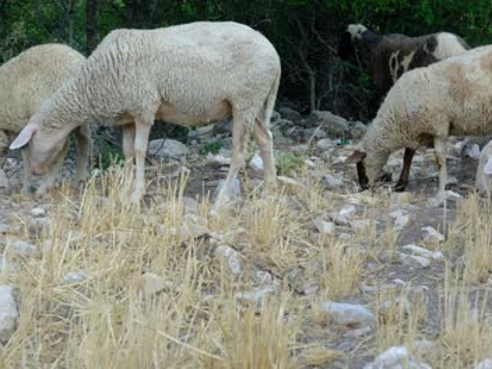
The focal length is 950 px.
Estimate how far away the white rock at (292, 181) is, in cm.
925.8
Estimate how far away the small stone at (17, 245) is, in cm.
622.3
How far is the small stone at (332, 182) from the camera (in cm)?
1025.8
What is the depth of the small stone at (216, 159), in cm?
1132.8
